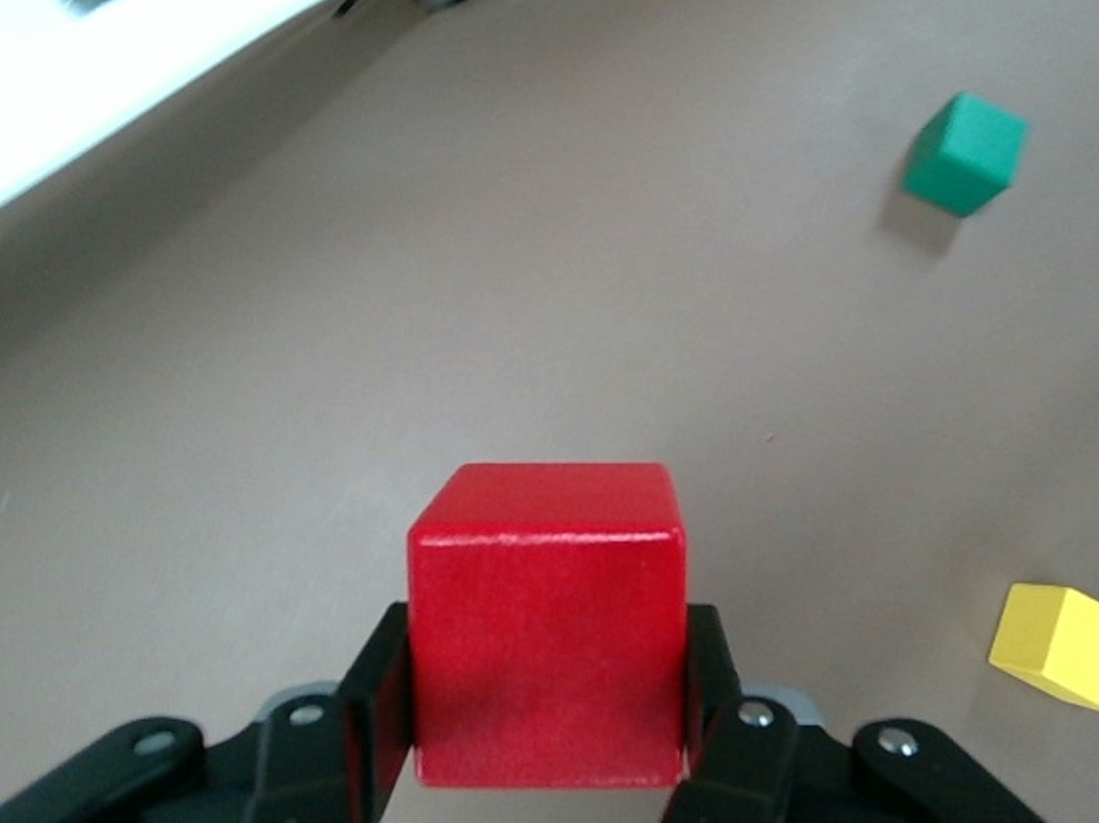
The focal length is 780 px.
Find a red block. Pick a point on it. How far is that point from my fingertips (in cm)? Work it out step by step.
Where the fingertips would meet: at (551, 645), depth ≈ 16.4 cm
Red block: at (548, 624), depth ≈ 13.9 cm
Forward = object depth − fingertip depth = 13.9 − 16.4 = -2.5 cm
Right of the fingertips ≈ 0.1 cm
Down from the fingertips ≈ -1.3 cm
Distance = √(forward² + right² + down²) = √((-2.5)² + 0.1² + (-1.3)²) = 2.8 cm
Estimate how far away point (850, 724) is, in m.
0.42
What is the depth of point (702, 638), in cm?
14.2
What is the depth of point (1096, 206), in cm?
52.2
